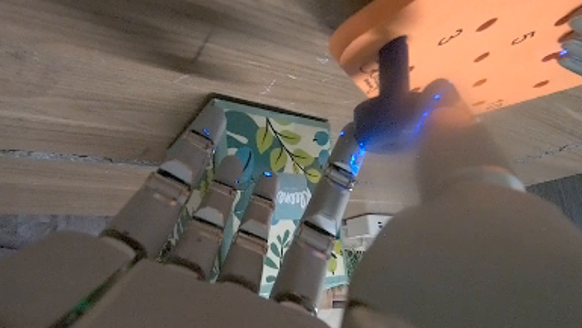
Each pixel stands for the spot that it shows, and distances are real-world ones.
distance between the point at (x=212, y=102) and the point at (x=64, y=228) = 419 mm.
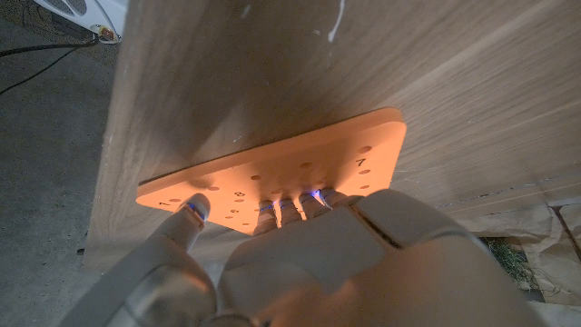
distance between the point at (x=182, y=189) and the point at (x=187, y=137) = 36 mm.
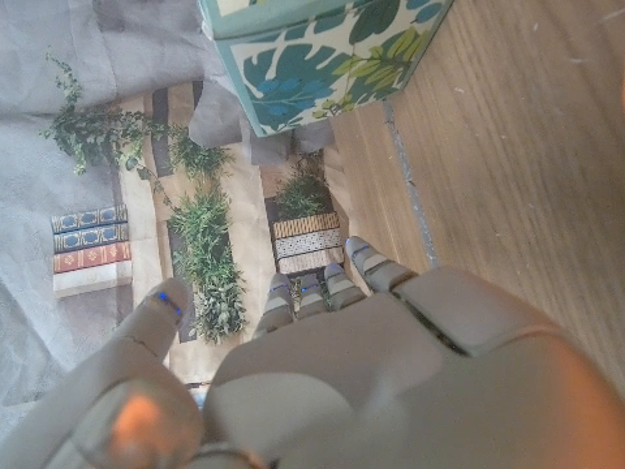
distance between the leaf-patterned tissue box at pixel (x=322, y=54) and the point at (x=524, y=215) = 132 mm.
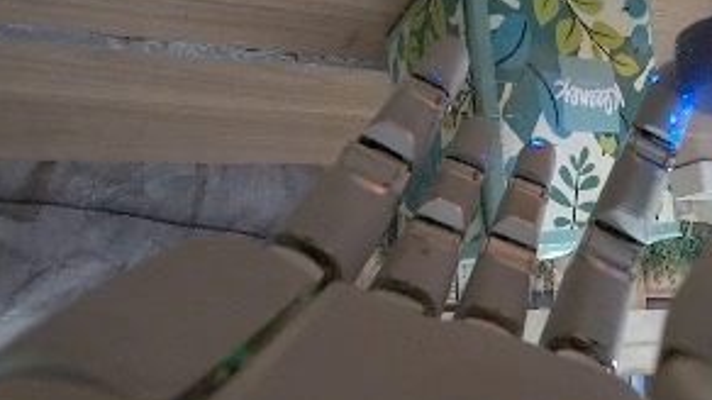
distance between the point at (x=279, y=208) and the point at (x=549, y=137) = 422 mm.
